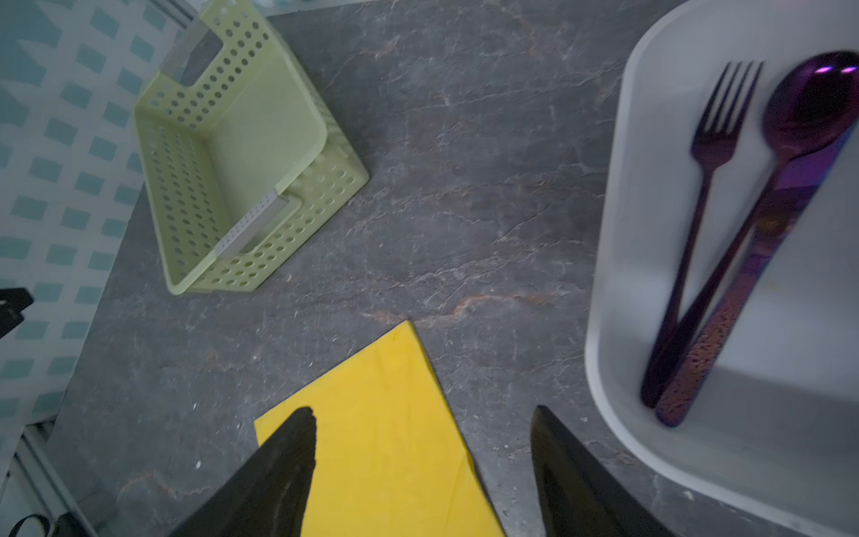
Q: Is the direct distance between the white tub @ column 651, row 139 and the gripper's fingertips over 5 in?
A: yes
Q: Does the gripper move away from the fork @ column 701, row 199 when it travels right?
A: no
